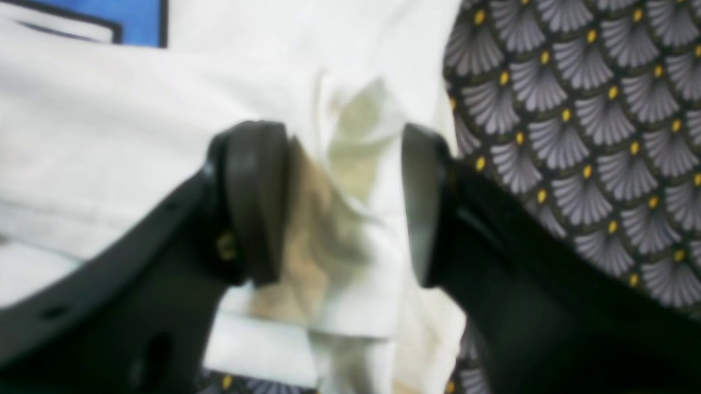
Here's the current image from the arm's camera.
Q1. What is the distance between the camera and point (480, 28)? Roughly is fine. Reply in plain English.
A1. The camera is 172 millimeters from point (480, 28).

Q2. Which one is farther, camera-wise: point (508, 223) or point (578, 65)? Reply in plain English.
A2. Point (578, 65) is further.

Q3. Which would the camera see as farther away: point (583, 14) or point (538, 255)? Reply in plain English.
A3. Point (583, 14) lies farther out.

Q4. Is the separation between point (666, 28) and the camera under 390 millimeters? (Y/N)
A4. Y.

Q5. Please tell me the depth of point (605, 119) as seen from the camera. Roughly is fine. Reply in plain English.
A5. Close to 188 millimeters.

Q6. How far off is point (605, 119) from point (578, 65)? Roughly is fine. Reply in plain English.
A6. Roughly 29 millimeters.

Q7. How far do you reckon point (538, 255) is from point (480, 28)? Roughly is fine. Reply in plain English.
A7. My estimate is 137 millimeters.

